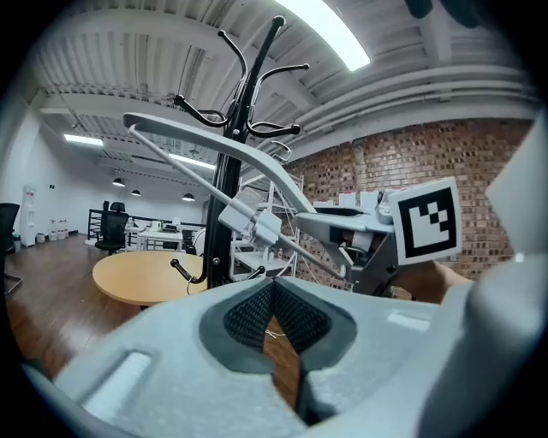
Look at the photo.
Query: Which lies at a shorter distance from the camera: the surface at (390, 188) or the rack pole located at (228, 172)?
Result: the rack pole located at (228, 172)
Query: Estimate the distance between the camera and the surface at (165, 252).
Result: 110.5cm
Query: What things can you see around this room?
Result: Coat rack, hanger, round table, office chairs, desks, ceiling lights, brick wall, gripper.
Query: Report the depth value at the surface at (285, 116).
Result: 184.2cm
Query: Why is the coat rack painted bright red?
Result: It's actually black.
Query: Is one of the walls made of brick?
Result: Yes, it is.
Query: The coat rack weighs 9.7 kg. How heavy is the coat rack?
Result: The coat rack weighs 9.7 kg.
